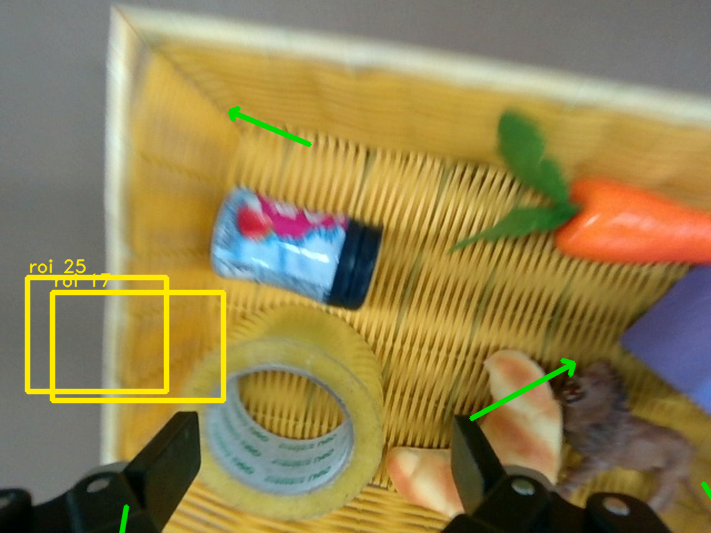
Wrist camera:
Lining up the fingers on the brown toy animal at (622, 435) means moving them 16 cm to the right and 4 cm down.
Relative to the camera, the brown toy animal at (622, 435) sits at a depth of 24 cm.
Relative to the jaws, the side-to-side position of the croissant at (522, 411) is 10 cm to the right.
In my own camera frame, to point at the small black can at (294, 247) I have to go up.
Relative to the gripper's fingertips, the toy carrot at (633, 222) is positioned 15 cm to the right, 8 cm up and 5 cm forward.
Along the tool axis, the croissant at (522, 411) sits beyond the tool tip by 7 cm.
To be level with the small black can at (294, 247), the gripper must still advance 5 cm.
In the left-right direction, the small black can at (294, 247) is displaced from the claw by 2 cm to the left.
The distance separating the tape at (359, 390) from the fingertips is 6 cm.
